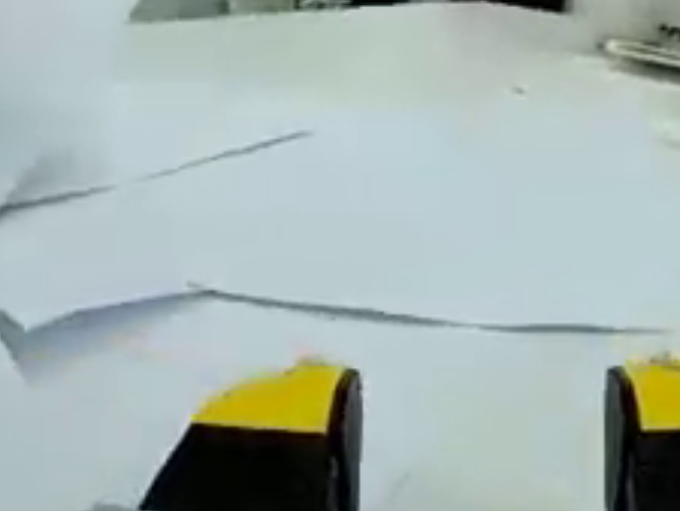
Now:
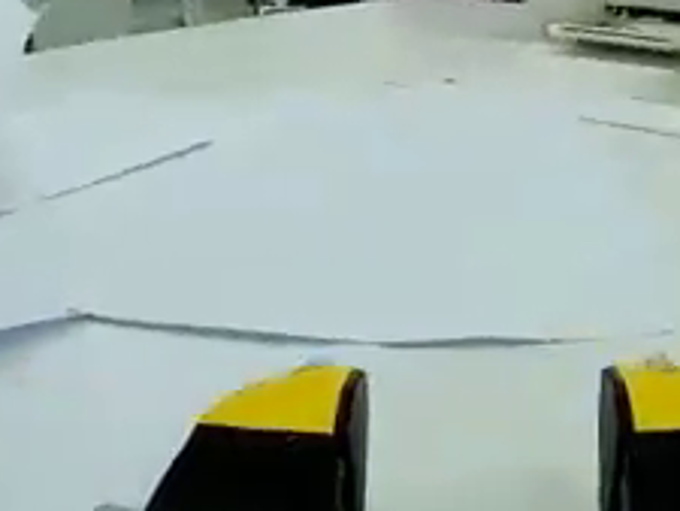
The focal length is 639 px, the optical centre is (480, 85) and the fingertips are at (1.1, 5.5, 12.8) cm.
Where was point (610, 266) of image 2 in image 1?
[674, 270]
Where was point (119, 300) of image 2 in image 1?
[238, 279]
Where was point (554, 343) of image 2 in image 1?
[628, 333]
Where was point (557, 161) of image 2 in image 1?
[622, 174]
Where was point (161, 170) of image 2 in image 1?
[256, 157]
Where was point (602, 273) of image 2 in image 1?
[668, 276]
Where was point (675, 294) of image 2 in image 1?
out of view
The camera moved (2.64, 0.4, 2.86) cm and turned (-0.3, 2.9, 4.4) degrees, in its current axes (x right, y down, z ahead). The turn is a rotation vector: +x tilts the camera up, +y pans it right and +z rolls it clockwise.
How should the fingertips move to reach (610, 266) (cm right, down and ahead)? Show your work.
Match in image 1: (674, 270)
Lens distortion: too large to triangulate
Estimated depth ~ 21.4 cm
Right of the camera ~ 4.5 cm
Down from the camera ~ 6.3 cm
From the fingertips = (right, down, depth) - fingertips = (4.5, 6.3, 21.4) - (1.1, 5.5, 12.8) = (3.4, 0.8, 8.6) cm
Would the fingertips close on that exact spot? no
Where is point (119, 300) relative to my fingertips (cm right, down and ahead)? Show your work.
Match in image 1: (238, 279)
Lens distortion: too large to triangulate
Estimated depth ~ 17.7 cm
Right of the camera ~ -11.9 cm
Down from the camera ~ 7.1 cm
From the fingertips = (right, down, depth) - fingertips = (-11.9, 7.1, 17.7) - (1.1, 5.5, 12.8) = (-13.0, 1.6, 4.9) cm
Would the fingertips close on that exact spot? no
